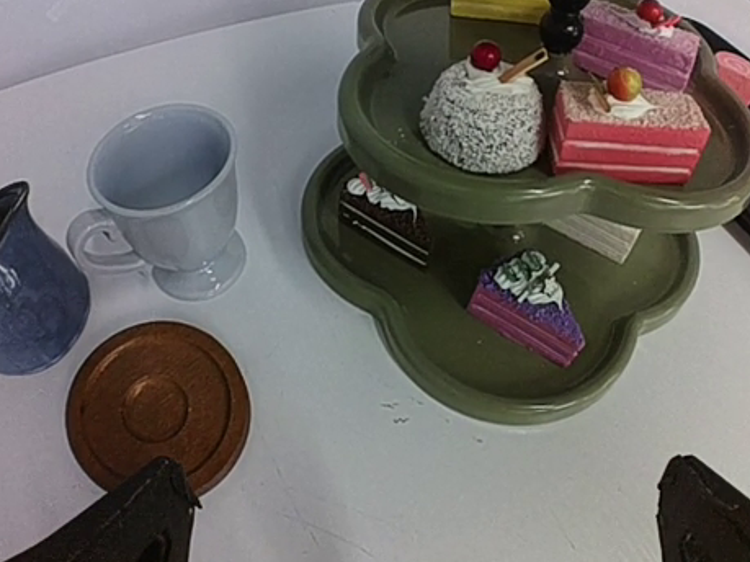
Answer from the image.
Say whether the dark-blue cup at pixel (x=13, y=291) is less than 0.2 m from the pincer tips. nope
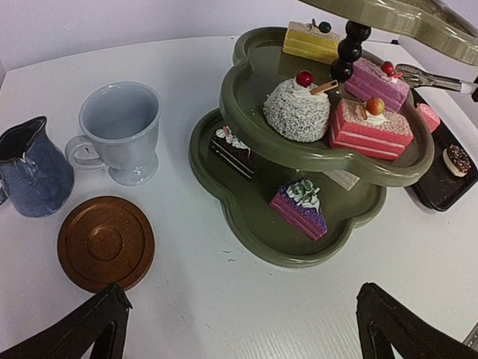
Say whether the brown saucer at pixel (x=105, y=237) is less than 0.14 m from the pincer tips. nope
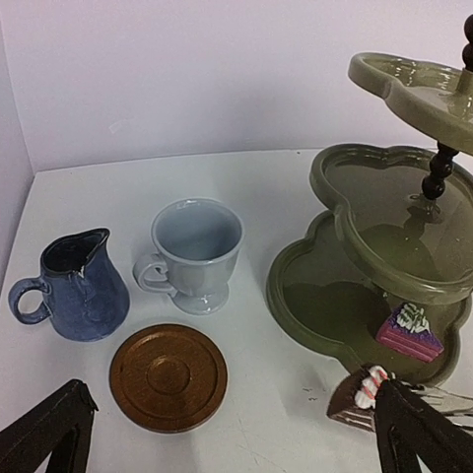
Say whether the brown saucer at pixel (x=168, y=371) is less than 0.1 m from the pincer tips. nope
